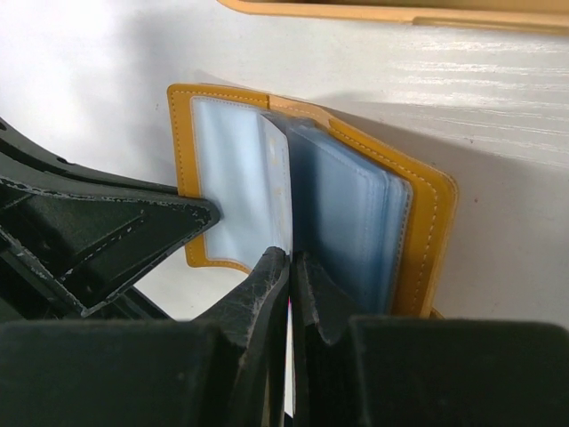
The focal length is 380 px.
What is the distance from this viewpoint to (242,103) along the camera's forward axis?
16.8 cm

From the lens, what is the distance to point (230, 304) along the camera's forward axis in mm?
89

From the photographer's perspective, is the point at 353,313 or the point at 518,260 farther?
the point at 518,260

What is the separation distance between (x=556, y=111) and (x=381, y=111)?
0.051 metres

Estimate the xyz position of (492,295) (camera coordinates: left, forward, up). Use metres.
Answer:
(-0.069, 0.124, -0.027)

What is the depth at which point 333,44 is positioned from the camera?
0.435ft

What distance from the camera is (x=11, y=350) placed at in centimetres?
3.3

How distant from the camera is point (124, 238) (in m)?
0.195

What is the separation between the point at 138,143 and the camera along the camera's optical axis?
268 mm

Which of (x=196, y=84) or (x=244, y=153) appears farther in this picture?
(x=196, y=84)

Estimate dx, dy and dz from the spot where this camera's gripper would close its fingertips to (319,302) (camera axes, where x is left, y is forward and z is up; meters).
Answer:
(-0.006, -0.059, -0.003)

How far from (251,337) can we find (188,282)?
23.7cm

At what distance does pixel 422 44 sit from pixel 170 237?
15.0cm

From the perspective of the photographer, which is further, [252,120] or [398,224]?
[252,120]

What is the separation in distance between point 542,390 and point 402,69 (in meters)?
0.108

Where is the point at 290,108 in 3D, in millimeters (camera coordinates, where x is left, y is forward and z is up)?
(-2, 154, 42)

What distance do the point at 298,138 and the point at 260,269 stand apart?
0.045 meters

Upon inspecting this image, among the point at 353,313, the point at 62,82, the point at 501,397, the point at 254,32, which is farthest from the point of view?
the point at 62,82

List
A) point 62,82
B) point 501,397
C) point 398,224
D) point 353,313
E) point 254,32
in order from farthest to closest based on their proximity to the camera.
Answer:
1. point 62,82
2. point 254,32
3. point 398,224
4. point 353,313
5. point 501,397

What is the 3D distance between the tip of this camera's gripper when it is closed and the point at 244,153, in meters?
0.053

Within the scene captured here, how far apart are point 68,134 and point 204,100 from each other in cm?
25.3

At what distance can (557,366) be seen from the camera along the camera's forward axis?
31 mm

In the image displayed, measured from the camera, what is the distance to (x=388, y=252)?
4.53 inches

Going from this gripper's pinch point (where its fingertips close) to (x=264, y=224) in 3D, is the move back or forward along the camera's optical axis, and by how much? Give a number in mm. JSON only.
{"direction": "forward", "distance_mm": 27}

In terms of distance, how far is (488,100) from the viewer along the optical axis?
0.104 m

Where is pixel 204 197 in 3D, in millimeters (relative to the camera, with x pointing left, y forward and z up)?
(43, 206, 9)

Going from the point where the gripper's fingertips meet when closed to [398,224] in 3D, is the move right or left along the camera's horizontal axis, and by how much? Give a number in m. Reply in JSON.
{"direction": "right", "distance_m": 0.030}
